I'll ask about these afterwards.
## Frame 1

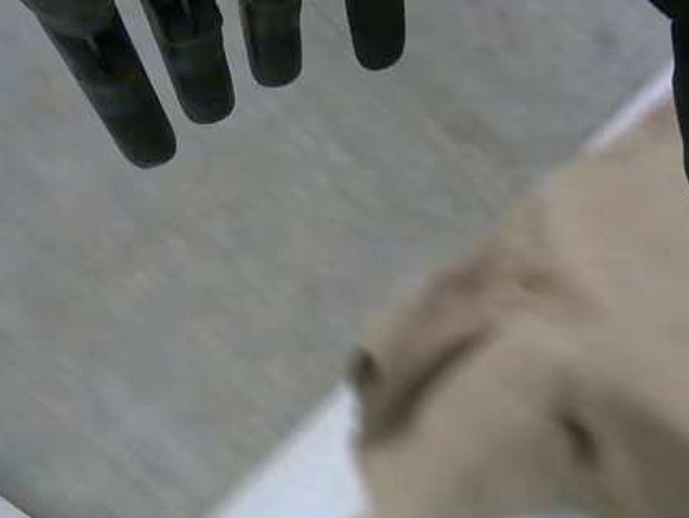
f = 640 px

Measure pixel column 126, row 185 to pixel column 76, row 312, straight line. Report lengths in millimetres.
134 mm
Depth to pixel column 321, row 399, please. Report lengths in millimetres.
687 mm
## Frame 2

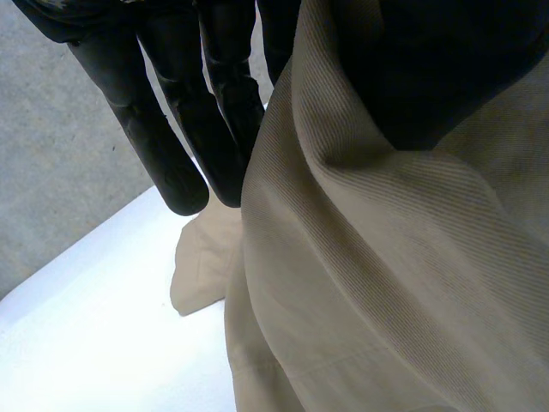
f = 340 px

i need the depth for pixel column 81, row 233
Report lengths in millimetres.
641 mm
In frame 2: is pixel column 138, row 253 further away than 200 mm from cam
yes
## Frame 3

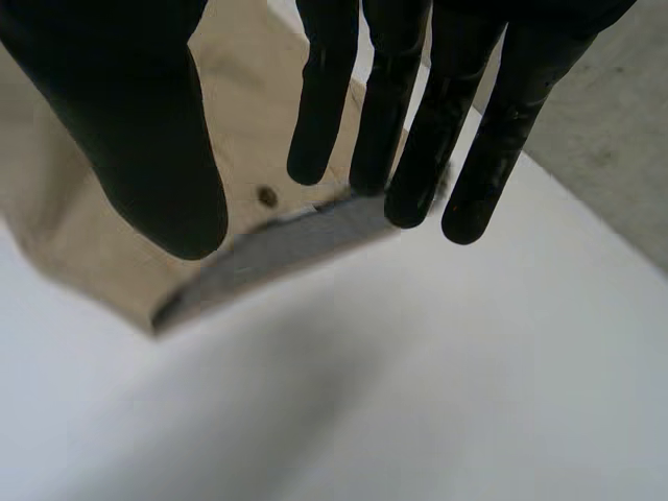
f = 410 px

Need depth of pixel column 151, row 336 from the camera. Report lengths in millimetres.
244 mm
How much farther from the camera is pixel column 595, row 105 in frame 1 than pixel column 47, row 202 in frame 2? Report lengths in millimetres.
95 mm
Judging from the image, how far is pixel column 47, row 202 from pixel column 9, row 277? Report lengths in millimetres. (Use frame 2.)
160 mm
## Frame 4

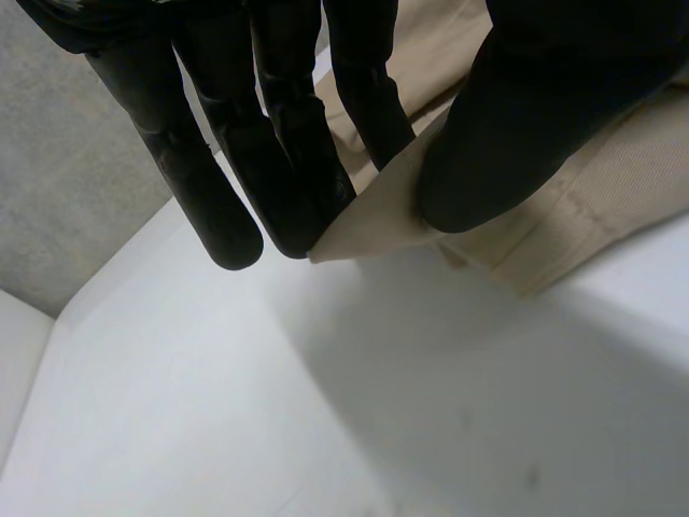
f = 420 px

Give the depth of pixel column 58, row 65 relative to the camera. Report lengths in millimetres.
503 mm
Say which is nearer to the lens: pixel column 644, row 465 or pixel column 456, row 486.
pixel column 644, row 465
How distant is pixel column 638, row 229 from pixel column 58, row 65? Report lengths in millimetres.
615 mm
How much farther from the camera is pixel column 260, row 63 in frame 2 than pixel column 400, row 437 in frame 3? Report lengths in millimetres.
413 mm
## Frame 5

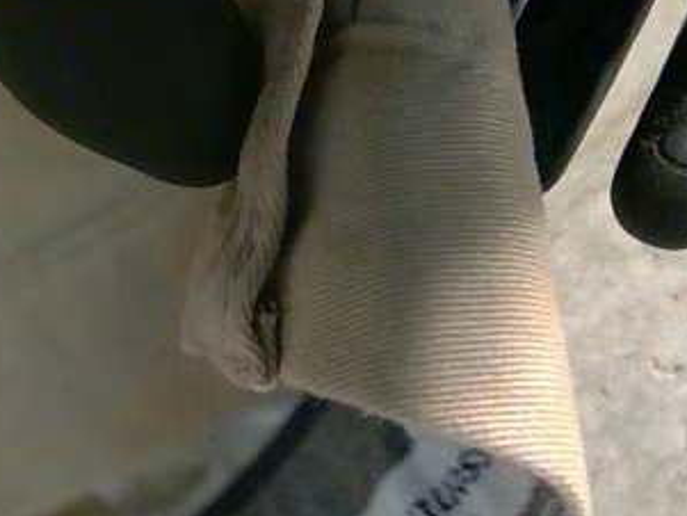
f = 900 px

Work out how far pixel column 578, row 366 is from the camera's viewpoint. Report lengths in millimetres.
742 mm
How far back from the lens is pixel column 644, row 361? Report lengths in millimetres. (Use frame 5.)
727 mm
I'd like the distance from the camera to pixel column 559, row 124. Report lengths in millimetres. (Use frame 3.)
656 mm
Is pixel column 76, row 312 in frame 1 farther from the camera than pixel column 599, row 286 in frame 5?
no
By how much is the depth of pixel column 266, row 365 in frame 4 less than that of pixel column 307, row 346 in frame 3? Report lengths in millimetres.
72 mm
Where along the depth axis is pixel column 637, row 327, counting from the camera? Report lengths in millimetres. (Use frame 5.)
733 mm
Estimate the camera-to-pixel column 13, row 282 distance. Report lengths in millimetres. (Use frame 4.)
564 mm
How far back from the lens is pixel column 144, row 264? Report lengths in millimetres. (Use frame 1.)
648 mm
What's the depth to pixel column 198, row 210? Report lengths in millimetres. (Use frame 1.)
650 mm
